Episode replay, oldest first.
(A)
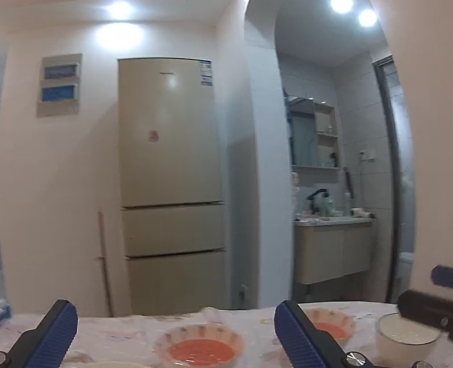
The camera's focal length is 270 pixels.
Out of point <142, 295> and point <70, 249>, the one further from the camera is point <70, 249>.
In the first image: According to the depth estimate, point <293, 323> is nine centimetres from the camera.
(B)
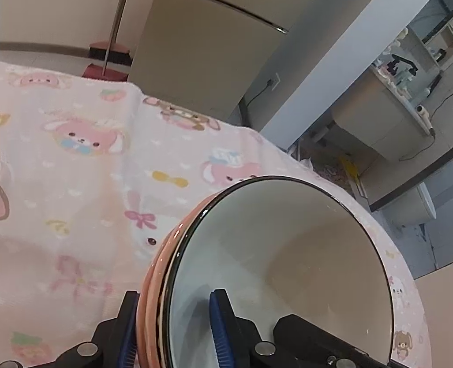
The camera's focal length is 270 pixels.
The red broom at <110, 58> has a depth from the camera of one hundred twenty-three centimetres.
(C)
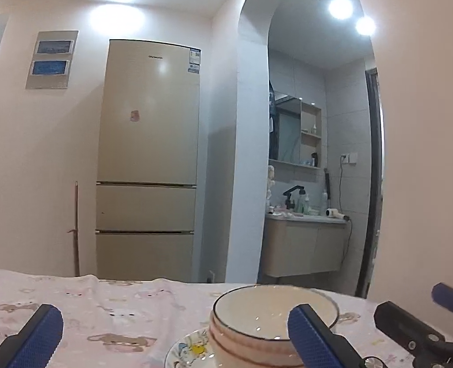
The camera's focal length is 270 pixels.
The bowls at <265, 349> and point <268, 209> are one hundred seventy centimetres apart.
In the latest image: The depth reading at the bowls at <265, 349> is seventeen centimetres.
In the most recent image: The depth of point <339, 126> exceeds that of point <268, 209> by fifty-nine centimetres.
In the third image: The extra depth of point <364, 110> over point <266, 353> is one hundred ninety-nine centimetres.
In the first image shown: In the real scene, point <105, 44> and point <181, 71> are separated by eighty-six centimetres, point to point.
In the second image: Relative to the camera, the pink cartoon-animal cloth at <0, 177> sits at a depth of seventeen centimetres.
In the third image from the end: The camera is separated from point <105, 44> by one hundred seventy-four centimetres.
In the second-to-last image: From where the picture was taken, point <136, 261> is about nineteen centimetres away.
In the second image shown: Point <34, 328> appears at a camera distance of thirteen centimetres.
